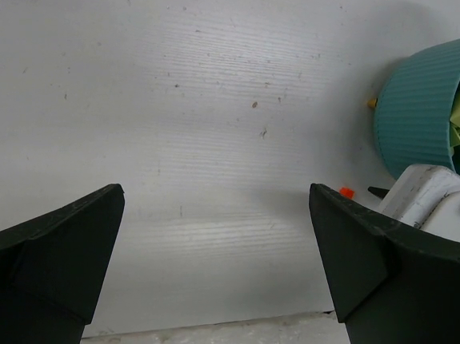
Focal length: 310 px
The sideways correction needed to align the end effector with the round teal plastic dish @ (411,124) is 16 centimeters to the right.
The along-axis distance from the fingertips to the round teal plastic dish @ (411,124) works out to 10 centimeters.
